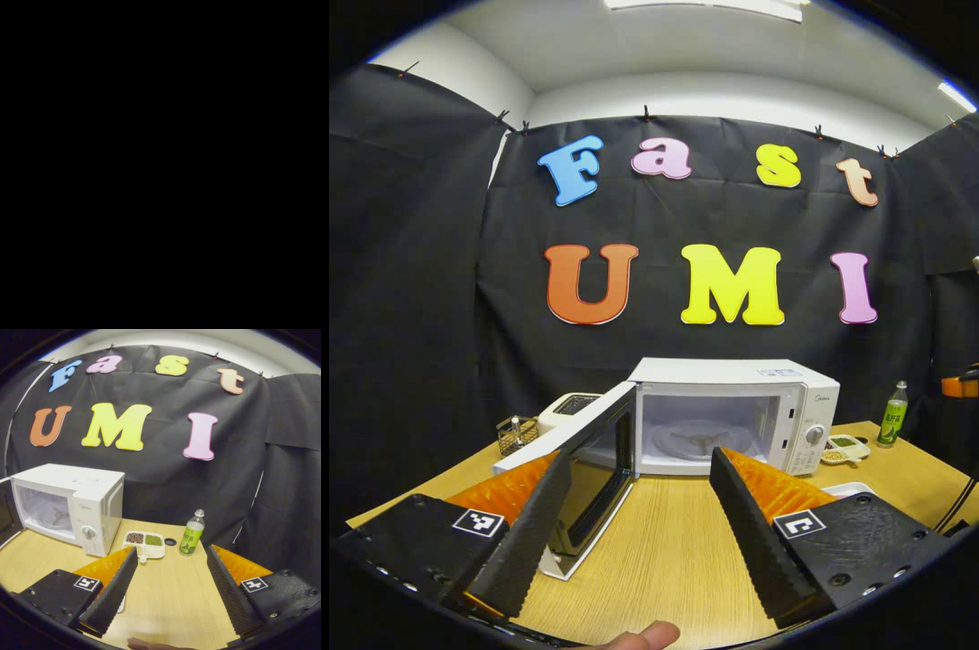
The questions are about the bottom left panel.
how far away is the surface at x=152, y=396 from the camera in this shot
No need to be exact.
~60 cm
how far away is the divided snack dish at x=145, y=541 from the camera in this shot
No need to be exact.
~55 cm
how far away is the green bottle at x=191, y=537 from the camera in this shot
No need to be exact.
~46 cm
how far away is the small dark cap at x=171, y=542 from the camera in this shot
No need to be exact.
~57 cm
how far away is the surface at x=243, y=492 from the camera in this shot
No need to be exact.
~73 cm
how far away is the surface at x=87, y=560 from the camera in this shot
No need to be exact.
~39 cm
